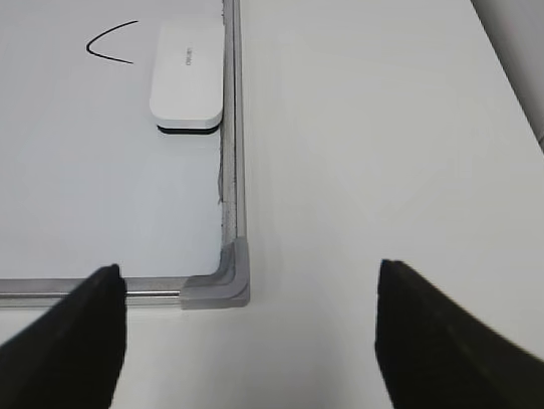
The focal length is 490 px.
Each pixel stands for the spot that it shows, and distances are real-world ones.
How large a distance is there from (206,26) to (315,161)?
18.9 centimetres

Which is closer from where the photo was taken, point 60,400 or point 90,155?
point 60,400

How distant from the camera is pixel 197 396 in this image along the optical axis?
30.2 cm

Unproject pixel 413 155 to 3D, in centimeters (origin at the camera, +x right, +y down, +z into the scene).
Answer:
(11.8, -4.2, 41.9)

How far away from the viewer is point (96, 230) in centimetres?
35.8

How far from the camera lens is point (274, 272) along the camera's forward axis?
351mm

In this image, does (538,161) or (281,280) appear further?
(538,161)

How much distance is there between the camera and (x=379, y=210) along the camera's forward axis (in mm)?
386

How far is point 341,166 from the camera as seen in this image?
16.11 inches

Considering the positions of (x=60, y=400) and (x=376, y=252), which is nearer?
(x=60, y=400)

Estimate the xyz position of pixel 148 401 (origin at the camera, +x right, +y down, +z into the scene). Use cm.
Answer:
(-7.5, 11.8, 29.9)

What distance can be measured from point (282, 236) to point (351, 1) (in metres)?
0.308

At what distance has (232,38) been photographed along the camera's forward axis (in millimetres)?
491

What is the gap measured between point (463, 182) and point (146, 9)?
35.6cm

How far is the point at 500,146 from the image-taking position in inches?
16.88

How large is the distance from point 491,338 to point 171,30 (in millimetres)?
458

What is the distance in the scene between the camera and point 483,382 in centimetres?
7.4

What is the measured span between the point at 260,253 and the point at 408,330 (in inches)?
10.20

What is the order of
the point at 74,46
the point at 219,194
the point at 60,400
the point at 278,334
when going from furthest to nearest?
1. the point at 74,46
2. the point at 219,194
3. the point at 278,334
4. the point at 60,400

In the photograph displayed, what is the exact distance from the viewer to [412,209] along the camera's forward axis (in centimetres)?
38.8

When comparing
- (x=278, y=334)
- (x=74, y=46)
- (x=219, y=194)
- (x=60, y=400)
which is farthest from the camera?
(x=74, y=46)

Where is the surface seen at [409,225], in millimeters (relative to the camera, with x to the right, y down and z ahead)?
(104, 16, 379)

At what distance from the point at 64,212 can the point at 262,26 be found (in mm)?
277
